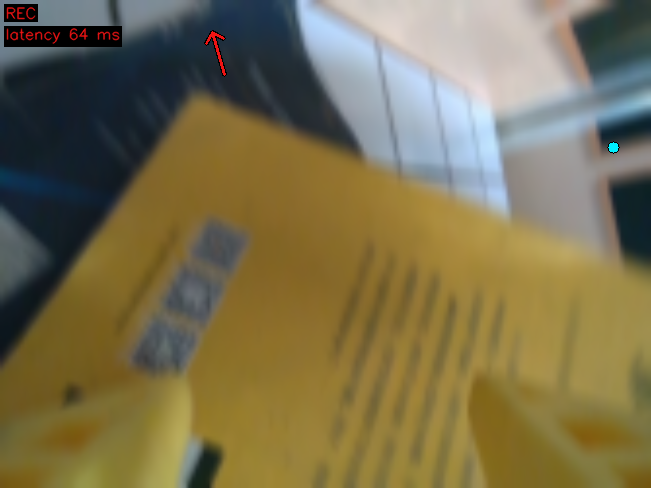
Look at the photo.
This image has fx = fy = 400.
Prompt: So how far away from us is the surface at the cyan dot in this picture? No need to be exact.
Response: 51 cm

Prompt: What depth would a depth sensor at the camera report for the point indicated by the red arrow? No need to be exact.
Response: 17 cm

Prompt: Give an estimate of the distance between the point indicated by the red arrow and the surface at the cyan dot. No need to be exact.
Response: 55 cm

